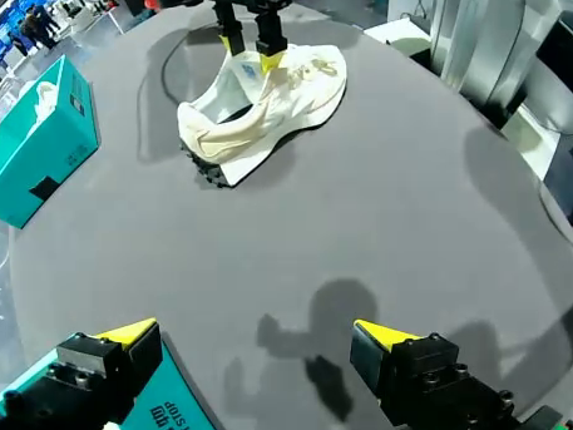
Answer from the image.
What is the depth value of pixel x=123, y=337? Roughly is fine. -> 8 cm.
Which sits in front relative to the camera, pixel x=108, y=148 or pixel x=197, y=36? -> Pixel x=108, y=148.
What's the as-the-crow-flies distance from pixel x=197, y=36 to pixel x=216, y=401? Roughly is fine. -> 76 cm.
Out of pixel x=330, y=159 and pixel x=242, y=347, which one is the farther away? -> Pixel x=330, y=159.
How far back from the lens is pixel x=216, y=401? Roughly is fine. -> 24 cm.
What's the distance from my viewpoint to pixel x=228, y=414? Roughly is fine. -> 23 cm.
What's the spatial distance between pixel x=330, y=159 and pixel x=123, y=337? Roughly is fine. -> 32 cm.
